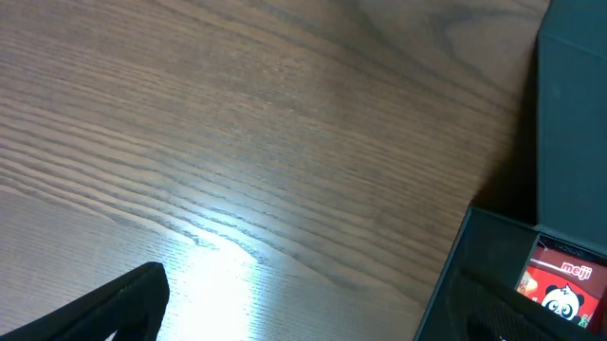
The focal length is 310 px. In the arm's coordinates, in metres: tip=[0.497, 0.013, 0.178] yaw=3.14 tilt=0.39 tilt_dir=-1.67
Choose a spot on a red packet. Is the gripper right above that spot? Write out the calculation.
Red packet: at (563, 280)
Going straight down, the gripper lands at: (296, 194)
Gap right in the picture ~ 0.190 m
Gap up in the picture ~ -0.050 m
Picture right, in the arm's axes = (cos(yaw), sin(yaw)) = (cos(3.14), sin(3.14)) = (-1.000, 0.002)
Picture up, in the arm's axes = (-sin(yaw), cos(yaw)) = (-0.002, -1.000)
Move = gap right * picture right + gap up * picture up = 0.190 * (-1.000, 0.002) + (-0.050) * (-0.002, -1.000) = (-0.190, 0.050) m
Goal = tip + move = (0.497, 0.013) + (-0.190, 0.050) = (0.307, 0.063) m
Length of the move = sqrt((-0.190)**2 + 0.050**2) = 0.196 m
Lined up (within 0.02 m)? 0.196 >= 0.02, so no
